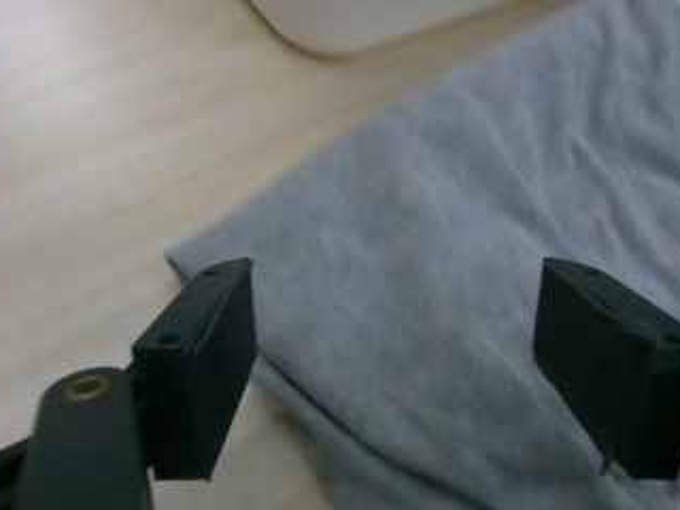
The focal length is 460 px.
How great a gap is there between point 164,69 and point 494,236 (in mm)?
144

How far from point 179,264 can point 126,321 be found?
23mm

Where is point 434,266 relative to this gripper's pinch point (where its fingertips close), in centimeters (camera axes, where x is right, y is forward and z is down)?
(1.7, 3.7, -0.4)

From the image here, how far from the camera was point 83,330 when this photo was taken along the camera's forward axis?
13.7cm

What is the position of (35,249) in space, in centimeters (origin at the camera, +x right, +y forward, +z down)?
(-9.4, 14.5, -0.2)

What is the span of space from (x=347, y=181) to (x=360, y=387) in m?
0.076

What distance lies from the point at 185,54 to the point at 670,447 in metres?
0.201

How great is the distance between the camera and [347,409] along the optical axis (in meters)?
0.120

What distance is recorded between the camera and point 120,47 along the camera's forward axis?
0.188 m

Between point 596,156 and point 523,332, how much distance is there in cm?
9.7

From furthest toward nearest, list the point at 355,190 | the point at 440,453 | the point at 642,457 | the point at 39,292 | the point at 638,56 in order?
the point at 638,56, the point at 355,190, the point at 39,292, the point at 440,453, the point at 642,457

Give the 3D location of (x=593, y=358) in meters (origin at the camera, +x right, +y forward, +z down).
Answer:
(0.043, 0.076, 0.018)

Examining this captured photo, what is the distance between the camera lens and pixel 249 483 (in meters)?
0.124

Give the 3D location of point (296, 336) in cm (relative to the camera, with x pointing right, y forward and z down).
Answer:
(-1.2, 12.9, 2.3)

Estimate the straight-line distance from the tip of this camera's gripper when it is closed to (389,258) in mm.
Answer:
43

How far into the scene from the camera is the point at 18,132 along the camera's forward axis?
0.536ft

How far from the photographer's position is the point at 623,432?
0.070 metres

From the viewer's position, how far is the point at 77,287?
142mm

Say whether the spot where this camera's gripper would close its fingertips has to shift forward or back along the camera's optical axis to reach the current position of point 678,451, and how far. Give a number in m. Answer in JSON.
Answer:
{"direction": "back", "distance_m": 0.047}

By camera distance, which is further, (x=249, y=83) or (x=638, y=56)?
(x=638, y=56)

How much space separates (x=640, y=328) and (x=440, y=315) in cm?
7.3

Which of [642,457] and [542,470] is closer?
[642,457]

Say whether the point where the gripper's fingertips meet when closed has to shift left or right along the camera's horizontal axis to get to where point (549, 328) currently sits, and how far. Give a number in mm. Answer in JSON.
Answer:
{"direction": "right", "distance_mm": 27}

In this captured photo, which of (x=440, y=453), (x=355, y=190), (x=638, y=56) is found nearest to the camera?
(x=440, y=453)

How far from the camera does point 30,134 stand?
0.164m

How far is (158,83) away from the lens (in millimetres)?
182

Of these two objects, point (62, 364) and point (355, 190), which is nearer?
point (62, 364)
